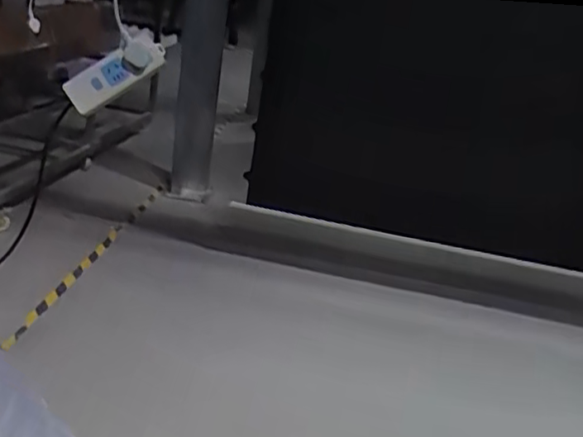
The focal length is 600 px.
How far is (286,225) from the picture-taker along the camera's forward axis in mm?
2509

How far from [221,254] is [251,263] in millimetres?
201

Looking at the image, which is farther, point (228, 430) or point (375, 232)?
point (375, 232)

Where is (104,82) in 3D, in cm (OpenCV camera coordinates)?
(-27.2, -19.8, 87.5)

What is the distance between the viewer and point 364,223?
8.158ft

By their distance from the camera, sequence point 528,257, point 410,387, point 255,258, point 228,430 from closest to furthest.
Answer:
point 410,387 < point 228,430 < point 528,257 < point 255,258

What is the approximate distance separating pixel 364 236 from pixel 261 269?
488 mm

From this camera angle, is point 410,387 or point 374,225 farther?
point 374,225

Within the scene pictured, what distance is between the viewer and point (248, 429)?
2.193m

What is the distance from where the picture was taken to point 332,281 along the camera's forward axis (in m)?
2.568

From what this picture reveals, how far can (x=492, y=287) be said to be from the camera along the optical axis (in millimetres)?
2712

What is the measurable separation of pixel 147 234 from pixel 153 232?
62 mm

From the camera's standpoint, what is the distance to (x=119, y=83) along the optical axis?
2.908 feet

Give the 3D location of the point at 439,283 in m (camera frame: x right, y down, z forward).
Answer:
(0.680, 0.301, 2.771)

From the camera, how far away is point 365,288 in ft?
8.128

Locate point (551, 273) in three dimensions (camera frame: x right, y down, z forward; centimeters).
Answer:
(108.4, 22.7, 251.0)

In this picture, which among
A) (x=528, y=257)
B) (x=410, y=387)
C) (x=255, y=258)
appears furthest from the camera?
(x=255, y=258)

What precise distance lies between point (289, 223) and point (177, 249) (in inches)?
20.74

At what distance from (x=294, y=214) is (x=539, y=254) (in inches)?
39.28

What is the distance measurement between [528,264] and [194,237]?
1.430 metres

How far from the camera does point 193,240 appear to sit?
8.694ft

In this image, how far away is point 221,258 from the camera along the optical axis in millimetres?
2568

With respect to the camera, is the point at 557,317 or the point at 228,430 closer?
the point at 228,430
